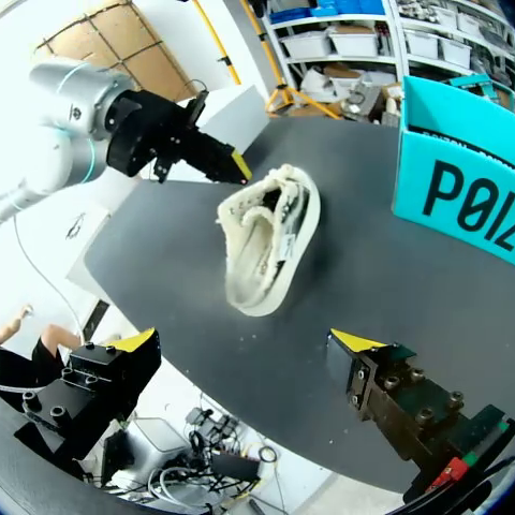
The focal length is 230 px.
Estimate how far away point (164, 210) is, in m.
0.544
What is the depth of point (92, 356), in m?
0.064
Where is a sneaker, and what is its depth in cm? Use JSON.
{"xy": [268, 220], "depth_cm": 30.1}
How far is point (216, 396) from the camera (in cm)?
26.8
